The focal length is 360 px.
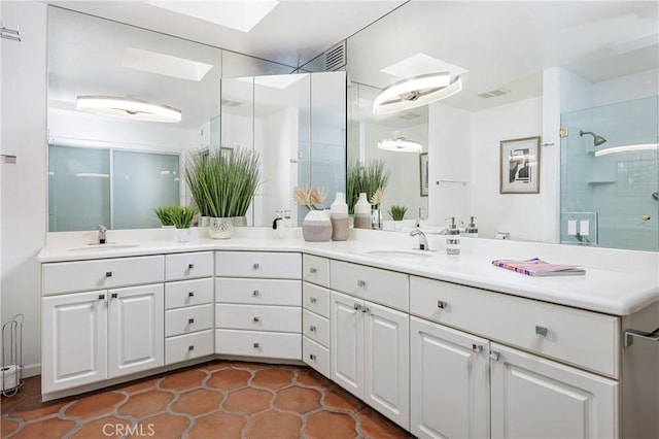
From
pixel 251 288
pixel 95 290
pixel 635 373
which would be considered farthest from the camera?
pixel 251 288

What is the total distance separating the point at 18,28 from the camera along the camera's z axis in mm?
2119

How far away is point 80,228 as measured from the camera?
2.53 meters

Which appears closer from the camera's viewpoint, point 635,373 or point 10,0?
point 635,373

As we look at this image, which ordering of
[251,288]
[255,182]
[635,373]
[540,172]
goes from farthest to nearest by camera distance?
[255,182], [251,288], [540,172], [635,373]

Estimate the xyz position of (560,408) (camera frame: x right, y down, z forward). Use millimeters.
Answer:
(709, 580, 1097)

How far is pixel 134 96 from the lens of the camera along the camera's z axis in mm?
2703

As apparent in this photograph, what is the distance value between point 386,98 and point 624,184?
152 centimetres

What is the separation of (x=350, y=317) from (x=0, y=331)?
88.1 inches

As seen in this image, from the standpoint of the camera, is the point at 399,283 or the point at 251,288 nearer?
the point at 399,283

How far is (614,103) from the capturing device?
1395mm

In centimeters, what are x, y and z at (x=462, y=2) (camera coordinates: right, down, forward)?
(77, -125, 206)

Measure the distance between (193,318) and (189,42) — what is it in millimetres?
2208

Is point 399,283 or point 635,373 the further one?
point 399,283

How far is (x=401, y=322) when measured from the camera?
164cm

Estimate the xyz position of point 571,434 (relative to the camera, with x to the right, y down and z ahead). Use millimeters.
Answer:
(725, 642, 1069)

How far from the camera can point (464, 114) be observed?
6.49 ft

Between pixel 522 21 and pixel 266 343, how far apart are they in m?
2.38

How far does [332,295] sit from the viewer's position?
6.88 ft

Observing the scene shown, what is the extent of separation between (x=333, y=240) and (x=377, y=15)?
1.65m

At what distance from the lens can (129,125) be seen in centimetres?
271

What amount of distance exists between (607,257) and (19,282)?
3304mm

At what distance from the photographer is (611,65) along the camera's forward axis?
1418 millimetres
